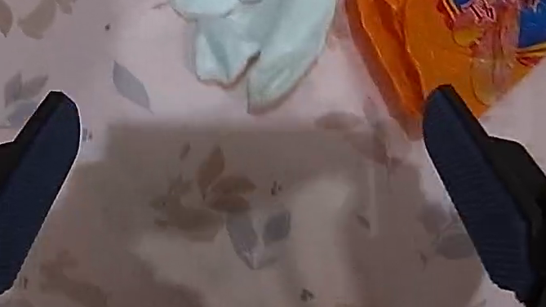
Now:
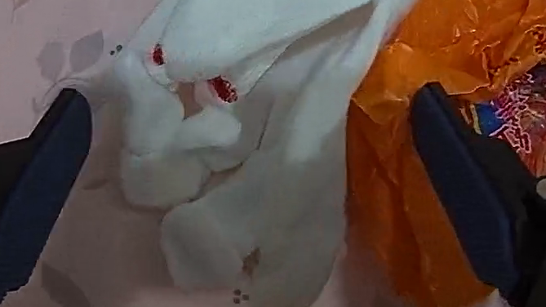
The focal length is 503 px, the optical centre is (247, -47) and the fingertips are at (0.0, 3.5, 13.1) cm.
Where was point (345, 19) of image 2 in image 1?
out of view
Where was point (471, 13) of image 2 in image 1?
out of view
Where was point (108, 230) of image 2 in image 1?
[162, 34]
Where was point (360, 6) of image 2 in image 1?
out of view
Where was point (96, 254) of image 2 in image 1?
[154, 54]
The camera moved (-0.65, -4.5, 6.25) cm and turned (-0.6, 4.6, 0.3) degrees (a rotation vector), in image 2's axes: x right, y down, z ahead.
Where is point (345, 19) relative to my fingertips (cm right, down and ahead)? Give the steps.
In image 1: out of view, so can't triangulate
Depth ≈ 11.5 cm
Right of the camera = (x - centre x) * depth / focal length = (345 - 247) * 11.5 / 503 = 2.2 cm
Down from the camera = (y - centre y) * depth / focal length = (19 - (-47)) * 11.5 / 503 = 1.5 cm
From the fingertips = (right, down, depth) - fingertips = (2.2, 1.5, 11.5) - (0.0, 3.5, 13.1) = (2.2, -2.0, -1.6) cm
Is that point where the fingertips would close? no
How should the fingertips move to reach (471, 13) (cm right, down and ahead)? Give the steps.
In image 1: out of view, so can't triangulate
Depth ≈ 14.0 cm
Right of the camera ≈ 6.7 cm
Down from the camera ≈ 1.8 cm
From the fingertips = (right, down, depth) - fingertips = (6.7, 1.8, 14.0) - (0.0, 3.5, 13.1) = (6.7, -1.7, 0.9) cm
Is that point where the fingertips would close? no
